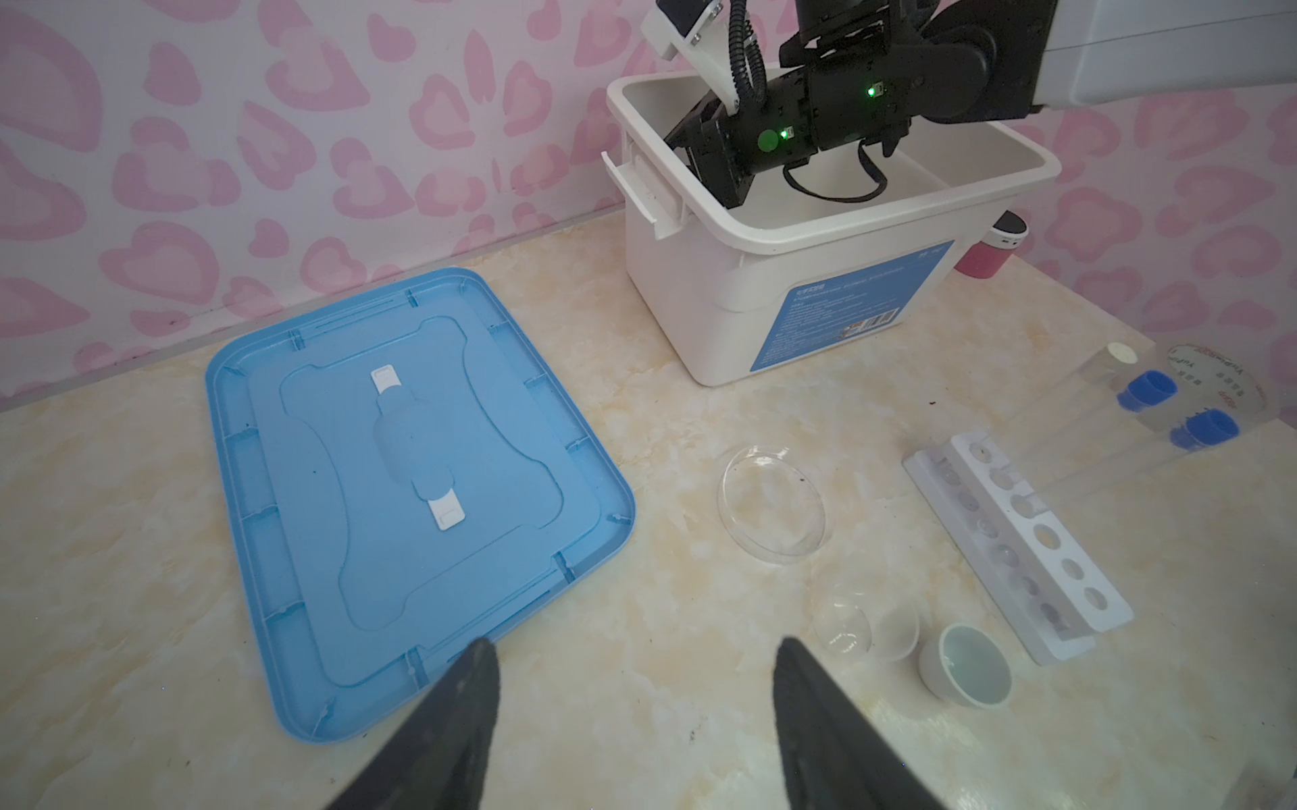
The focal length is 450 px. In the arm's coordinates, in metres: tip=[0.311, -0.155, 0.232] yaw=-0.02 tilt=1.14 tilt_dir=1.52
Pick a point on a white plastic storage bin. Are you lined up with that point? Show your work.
White plastic storage bin: at (763, 282)
Where the gripper would land, going straight down: (598, 745)
Offset right in the image ≈ 0.102 m
Offset up in the image ≈ 0.241 m
Image right, in the arm's axes = (cos(yaw), sin(yaw)) = (cos(-0.02), sin(-0.02)) = (1.000, -0.020)
Image up, in the arm's axes = (-sin(yaw), cos(yaw)) = (0.020, 1.000)
Move = offset right × image right + offset up × image up = 0.102 × (1.000, -0.020) + 0.241 × (0.020, 1.000) = (0.107, 0.239) m
New position = tip + move = (0.311, -0.155) + (0.107, 0.239) = (0.418, 0.084) m
Distance to move = √(0.107² + 0.239²) = 0.262 m
Lined up (within 0.02 m)? 0.262 ≥ 0.02, so no
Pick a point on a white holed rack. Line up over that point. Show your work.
White holed rack: at (1060, 603)
Where the gripper would land, going straight down: (598, 745)
Offset right in the image ≈ 0.299 m
Offset up in the image ≈ 0.068 m
Image right, in the arm's axes = (cos(yaw), sin(yaw)) = (cos(-0.02), sin(-0.02)) = (1.000, -0.020)
Image up, in the arm's axes = (-sin(yaw), cos(yaw)) = (0.020, 1.000)
Move = offset right × image right + offset up × image up = 0.299 × (1.000, -0.020) + 0.068 × (0.020, 1.000) = (0.300, 0.062) m
New position = tip + move = (0.311, -0.155) + (0.300, 0.062) = (0.611, -0.093) m
Distance to move = √(0.300² + 0.062²) = 0.306 m
Lined up before moving (within 0.02 m)? 0.306 ≥ 0.02, so no
